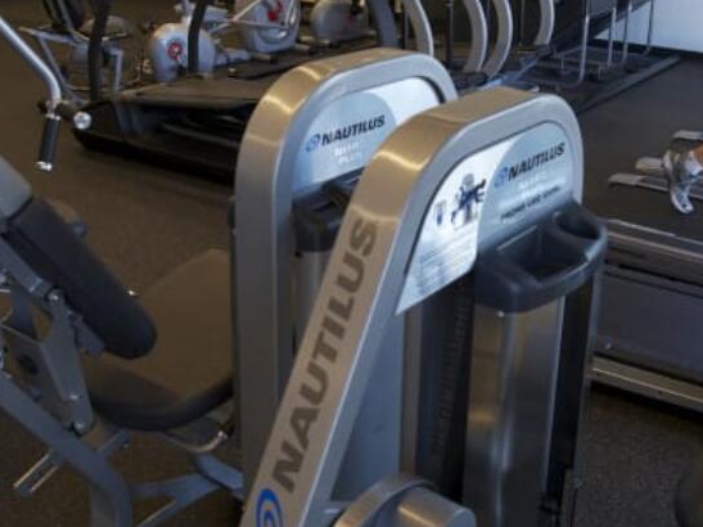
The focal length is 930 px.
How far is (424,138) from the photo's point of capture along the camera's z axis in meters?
1.01

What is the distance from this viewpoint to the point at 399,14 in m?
7.48

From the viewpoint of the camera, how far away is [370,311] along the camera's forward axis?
3.24 feet

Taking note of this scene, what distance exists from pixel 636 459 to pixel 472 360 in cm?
138

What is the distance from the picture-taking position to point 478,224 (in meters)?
1.13

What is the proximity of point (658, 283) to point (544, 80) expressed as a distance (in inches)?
127

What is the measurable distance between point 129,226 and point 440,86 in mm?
2571

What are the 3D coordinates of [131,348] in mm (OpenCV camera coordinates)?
(-364, 138, 1589)

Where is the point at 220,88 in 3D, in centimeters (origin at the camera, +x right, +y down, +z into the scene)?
(-64, -87, 454)

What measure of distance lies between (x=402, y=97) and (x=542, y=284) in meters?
0.47

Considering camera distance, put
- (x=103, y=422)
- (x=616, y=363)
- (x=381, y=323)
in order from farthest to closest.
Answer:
(x=616, y=363) → (x=103, y=422) → (x=381, y=323)

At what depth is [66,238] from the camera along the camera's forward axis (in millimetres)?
1474

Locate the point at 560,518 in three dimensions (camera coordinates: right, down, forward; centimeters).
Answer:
(34, 41, 153)

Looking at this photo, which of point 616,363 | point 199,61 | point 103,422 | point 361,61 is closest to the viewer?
point 361,61

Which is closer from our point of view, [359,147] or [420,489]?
[420,489]

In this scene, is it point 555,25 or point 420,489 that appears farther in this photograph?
point 555,25

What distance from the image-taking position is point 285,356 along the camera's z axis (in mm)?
1468

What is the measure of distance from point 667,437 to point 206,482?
1.24 meters

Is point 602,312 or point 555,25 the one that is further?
point 555,25

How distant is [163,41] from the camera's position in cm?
508

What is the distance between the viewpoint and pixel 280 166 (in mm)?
1318

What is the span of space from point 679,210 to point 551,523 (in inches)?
103

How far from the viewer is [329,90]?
1336mm
